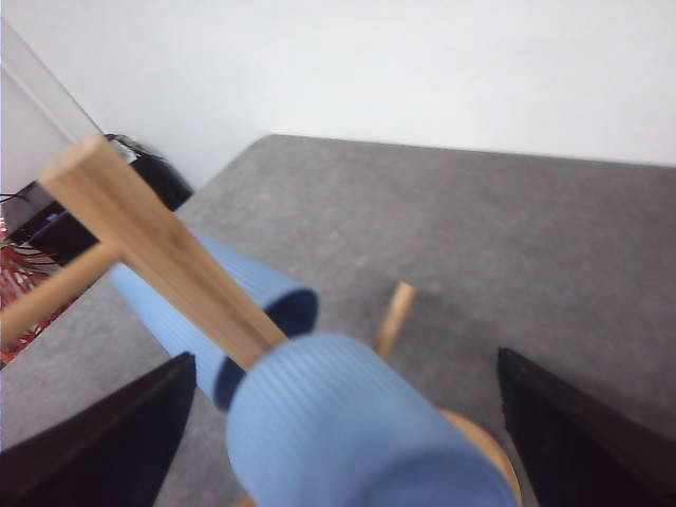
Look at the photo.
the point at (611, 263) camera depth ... 17.0 inches
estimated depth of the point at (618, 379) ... 14.2 inches
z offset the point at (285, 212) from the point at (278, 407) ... 23.1 inches
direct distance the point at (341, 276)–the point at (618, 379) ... 12.3 inches
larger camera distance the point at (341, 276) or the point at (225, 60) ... The point at (225, 60)
